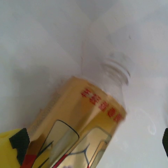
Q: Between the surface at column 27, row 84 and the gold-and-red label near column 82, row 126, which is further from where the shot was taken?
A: The surface at column 27, row 84
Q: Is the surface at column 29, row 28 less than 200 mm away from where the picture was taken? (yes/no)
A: Yes
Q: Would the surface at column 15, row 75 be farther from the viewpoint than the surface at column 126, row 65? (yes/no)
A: No
